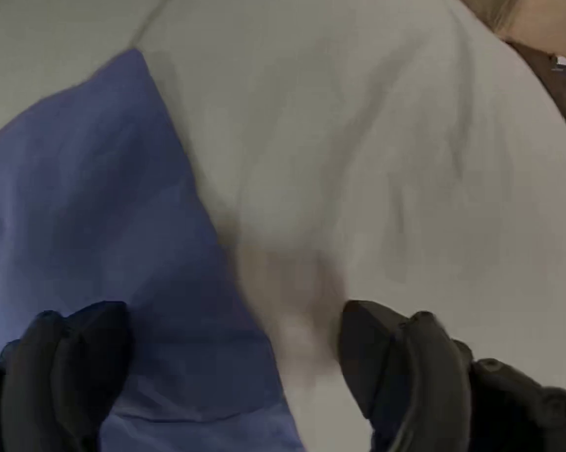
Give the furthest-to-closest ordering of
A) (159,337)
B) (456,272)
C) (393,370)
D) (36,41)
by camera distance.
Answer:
1. (36,41)
2. (456,272)
3. (159,337)
4. (393,370)

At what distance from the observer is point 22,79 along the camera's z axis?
0.437ft

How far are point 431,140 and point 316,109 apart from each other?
0.072 m

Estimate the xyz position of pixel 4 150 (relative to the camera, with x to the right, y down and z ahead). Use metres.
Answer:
(-0.165, -0.040, 0.104)

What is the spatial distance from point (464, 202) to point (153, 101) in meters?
0.179

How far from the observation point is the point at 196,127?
132 mm

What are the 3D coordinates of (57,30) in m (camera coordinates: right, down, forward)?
(-0.205, -0.179, 0.153)

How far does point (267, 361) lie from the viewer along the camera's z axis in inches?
4.10

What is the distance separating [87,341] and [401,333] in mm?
98

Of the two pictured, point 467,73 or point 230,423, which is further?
point 467,73

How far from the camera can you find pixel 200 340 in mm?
103

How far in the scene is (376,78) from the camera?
15.8cm

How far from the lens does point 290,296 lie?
113 mm

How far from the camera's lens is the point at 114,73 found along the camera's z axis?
12.8 cm

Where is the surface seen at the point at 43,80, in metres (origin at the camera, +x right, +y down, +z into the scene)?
(-0.177, -0.105, 0.134)

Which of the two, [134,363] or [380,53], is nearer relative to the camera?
[134,363]

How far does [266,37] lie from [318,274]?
0.154 meters

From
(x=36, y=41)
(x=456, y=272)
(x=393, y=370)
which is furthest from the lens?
(x=36, y=41)

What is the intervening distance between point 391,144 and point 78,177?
0.531 ft

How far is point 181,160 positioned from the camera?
0.120 meters

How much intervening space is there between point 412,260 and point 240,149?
98 mm

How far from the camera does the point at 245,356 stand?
10.4 cm

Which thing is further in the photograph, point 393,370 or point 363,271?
point 363,271
